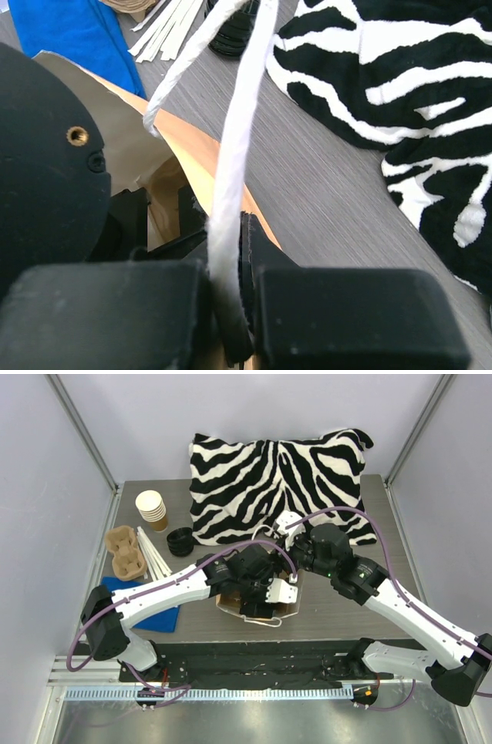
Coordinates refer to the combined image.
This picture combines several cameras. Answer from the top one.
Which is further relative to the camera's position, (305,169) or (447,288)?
(305,169)

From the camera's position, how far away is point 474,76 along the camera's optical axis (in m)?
0.312

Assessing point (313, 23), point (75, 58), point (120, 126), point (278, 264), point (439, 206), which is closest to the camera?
point (278, 264)

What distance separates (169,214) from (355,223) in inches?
9.89

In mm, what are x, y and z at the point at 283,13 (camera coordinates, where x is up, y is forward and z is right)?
(303, 529, 66)

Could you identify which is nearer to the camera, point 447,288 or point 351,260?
point 447,288

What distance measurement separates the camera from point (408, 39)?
1.136ft

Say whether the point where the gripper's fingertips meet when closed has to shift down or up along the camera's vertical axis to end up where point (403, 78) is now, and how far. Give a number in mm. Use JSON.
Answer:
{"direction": "up", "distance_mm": 141}

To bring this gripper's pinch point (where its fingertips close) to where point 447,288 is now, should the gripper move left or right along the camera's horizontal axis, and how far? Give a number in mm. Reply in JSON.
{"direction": "right", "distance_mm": 25}

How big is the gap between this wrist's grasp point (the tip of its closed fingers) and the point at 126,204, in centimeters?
8.0

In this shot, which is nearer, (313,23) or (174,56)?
(313,23)

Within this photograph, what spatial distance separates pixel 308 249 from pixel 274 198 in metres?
0.084

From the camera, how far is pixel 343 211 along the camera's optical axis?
0.424 metres

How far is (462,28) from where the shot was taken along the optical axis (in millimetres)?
318

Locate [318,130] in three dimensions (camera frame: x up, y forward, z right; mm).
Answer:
(84, 462, 110)

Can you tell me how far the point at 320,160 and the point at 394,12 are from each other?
20.4cm

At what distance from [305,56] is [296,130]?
106 millimetres

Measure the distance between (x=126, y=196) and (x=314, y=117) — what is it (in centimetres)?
34.3

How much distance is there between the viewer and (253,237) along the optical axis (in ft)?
0.349

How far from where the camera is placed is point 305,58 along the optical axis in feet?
1.443

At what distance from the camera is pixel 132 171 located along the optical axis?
349 millimetres

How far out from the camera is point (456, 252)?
39.7 cm

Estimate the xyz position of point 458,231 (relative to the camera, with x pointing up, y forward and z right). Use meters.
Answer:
(-0.061, 0.387, 0.275)

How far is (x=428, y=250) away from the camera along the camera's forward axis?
0.410m

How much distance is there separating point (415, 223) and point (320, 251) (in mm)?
139

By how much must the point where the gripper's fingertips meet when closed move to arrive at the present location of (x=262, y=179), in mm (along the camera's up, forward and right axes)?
(26, 287, 25)

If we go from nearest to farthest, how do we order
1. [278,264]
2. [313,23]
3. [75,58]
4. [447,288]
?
[447,288] → [278,264] → [313,23] → [75,58]
